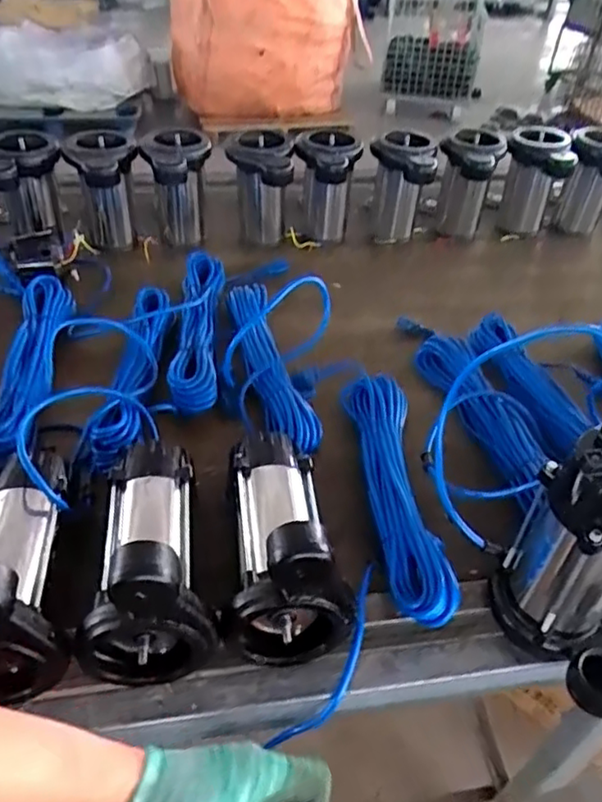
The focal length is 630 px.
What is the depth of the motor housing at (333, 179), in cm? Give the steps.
Endpoints: (326, 127), (339, 243)
Physical size ≈ 21.7 cm
Apparent size = sqrt((339 - 326)^2 + (243 - 127)^2) = 117 px
Distance = focal length * physical size / apparent size = 630 * 21.7 / 117 = 116.8 cm
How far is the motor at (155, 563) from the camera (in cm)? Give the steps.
Endpoints: (176, 445), (124, 684)
Physical size ≈ 23.8 cm
Apparent size = sqrt((176 - 124)^2 + (684 - 445)^2) = 245 px
Distance = focal length * physical size / apparent size = 630 * 23.8 / 245 = 61.2 cm
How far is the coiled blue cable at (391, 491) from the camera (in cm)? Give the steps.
Endpoints: (364, 374), (435, 628)
Physical size ≈ 31.7 cm
Apparent size = sqrt((435 - 364)^2 + (628 - 374)^2) = 264 px
Distance = focal length * physical size / apparent size = 630 * 31.7 / 264 = 75.6 cm
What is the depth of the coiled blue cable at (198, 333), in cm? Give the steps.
Endpoints: (201, 251), (190, 415)
Physical size ≈ 24.4 cm
Apparent size = sqrt((201 - 190)^2 + (415 - 251)^2) = 164 px
Distance = focal length * physical size / apparent size = 630 * 24.4 / 164 = 93.7 cm
